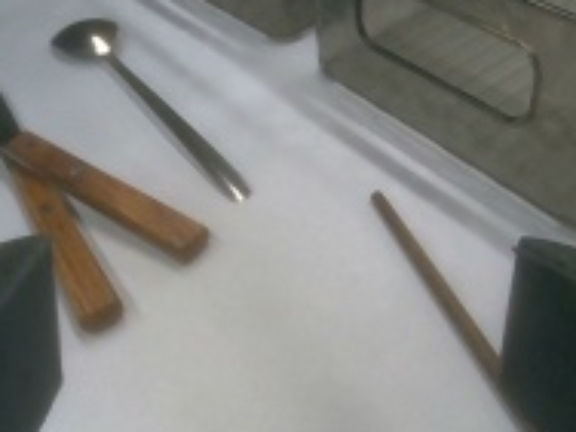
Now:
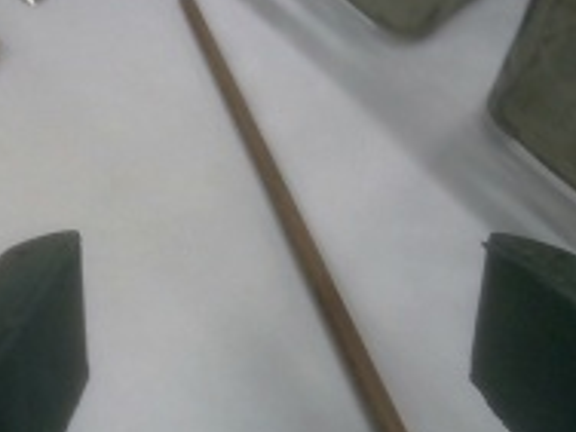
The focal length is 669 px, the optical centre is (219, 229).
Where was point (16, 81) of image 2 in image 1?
[229, 266]
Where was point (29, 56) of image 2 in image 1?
[238, 245]
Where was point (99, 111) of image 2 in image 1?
[309, 294]
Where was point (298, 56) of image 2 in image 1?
[490, 249]
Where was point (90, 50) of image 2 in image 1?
[294, 241]
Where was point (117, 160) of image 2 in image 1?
[332, 338]
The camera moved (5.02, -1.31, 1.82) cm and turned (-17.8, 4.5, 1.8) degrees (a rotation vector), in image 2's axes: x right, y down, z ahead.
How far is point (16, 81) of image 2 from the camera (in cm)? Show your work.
In image 1: (229, 266)
Lens distortion: small
With the camera's turn undone = (229, 266) rotated by (17.8, -4.5, -1.8) degrees = (173, 55)
Shift in x = 173 - 16 = 157 px
Pixels from centre = 173 - 219 = -46 px
Depth = (focal length * move right - pixels from centre * move ahead) / shift = (669 * 5.02 - (-46) * 1.82) / 157 = (3358.38 - (-83.72)) / 157 = 3442.1 / 157 = 21.9 cm
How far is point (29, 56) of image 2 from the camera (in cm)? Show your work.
In image 1: (238, 245)
Lens distortion: small
With the camera's turn undone = (238, 245) rotated by (17.8, -4.5, -1.8) degrees = (182, 32)
Shift in x = 182 - 29 = 153 px
Pixels from centre = 182 - 219 = -37 px
Depth = (focal length * move right - pixels from centre * move ahead) / shift = (669 * 5.02 - (-37) * 1.82) / 153 = (3358.38 - (-67.34)) / 153 = 3425.72 / 153 = 22.4 cm
